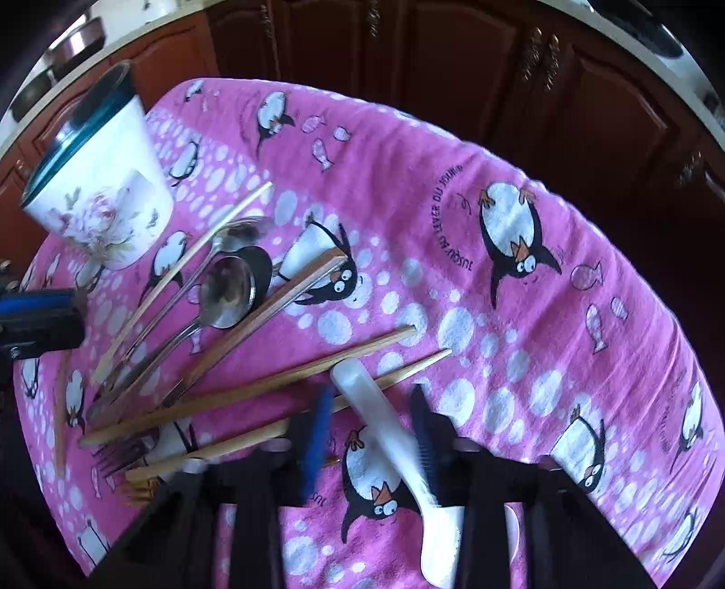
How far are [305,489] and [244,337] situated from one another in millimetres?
93

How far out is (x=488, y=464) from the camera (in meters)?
0.07

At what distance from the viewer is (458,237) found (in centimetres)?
13.1

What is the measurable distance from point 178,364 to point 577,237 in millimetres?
229

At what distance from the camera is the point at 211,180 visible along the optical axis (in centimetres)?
18.4

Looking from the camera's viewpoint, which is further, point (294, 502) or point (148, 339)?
point (148, 339)

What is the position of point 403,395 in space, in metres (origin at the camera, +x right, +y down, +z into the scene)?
(0.018, 0.035, 0.130)

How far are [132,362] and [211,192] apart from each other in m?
0.14

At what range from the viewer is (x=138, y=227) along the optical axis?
0.15 metres

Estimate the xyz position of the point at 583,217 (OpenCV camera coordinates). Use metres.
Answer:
(0.119, -0.057, 0.110)

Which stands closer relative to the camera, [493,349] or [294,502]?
[294,502]

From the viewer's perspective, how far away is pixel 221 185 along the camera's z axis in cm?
18.1

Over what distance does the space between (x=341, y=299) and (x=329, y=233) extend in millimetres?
43

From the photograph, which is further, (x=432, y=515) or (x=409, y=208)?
(x=409, y=208)

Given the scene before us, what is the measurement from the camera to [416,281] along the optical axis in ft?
0.47

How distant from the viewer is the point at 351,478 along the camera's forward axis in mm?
116

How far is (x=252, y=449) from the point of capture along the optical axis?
0.392ft

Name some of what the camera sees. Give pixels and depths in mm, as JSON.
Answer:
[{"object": "white ceramic spoon", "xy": [394, 435], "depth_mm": 115}]
